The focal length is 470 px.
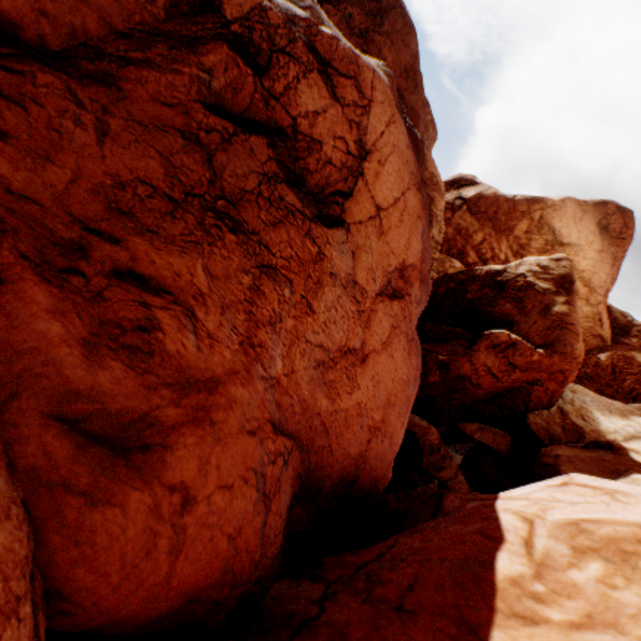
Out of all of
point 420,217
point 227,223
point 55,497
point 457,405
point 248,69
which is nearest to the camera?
point 55,497

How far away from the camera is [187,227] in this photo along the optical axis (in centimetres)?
823

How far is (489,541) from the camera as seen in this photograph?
8.35 meters

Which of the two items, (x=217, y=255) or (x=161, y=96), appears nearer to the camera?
(x=217, y=255)

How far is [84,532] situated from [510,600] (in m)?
6.22

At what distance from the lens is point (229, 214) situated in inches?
359

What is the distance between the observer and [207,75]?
11.3 metres

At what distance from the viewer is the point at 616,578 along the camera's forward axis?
7.33 m

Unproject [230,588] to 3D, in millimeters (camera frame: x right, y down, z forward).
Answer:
(-1534, 4493, 7709)

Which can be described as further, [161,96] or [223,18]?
[223,18]

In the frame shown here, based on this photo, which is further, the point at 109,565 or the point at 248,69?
the point at 248,69

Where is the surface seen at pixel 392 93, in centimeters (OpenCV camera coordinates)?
(225, -734, 1569)

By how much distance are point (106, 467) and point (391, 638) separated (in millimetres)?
5004

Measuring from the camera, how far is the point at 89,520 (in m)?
5.27

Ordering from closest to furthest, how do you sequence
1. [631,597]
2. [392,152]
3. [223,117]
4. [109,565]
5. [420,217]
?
[109,565], [631,597], [223,117], [392,152], [420,217]

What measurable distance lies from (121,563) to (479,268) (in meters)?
31.4

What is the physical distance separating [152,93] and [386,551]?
10.7 meters

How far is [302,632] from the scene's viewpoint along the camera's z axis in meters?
7.74

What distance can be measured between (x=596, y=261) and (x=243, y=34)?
138ft

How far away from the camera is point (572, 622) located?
686 cm

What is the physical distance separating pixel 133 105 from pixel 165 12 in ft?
11.9

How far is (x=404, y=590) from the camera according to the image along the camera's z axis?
7982mm

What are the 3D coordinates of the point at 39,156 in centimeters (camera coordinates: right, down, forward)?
(-447, -259, 710)
